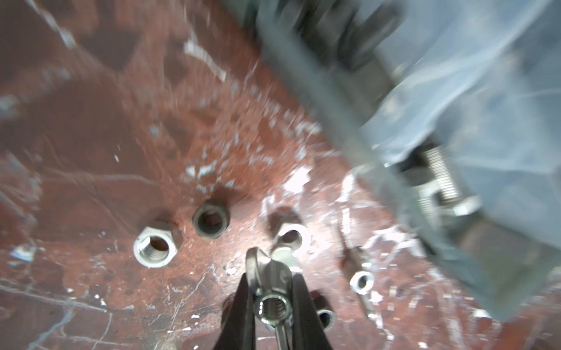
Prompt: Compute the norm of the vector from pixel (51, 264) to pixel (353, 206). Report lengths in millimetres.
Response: About 204 millimetres

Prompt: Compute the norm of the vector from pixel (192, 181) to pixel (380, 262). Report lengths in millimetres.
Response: About 161 millimetres

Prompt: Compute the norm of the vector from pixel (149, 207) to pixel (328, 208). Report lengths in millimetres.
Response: About 122 millimetres

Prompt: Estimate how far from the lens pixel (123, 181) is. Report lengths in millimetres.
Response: About 121 millimetres

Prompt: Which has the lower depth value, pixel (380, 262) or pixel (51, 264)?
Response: Pixel (51, 264)

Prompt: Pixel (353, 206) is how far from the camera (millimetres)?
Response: About 152 millimetres

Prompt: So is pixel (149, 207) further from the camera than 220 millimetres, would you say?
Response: No

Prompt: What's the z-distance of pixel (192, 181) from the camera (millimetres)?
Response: About 128 millimetres

